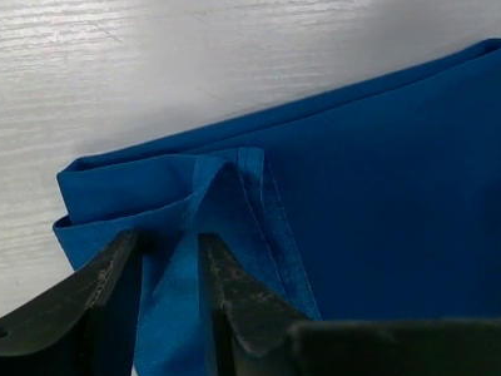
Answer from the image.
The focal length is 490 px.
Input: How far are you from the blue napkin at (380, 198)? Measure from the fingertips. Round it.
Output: 3 inches
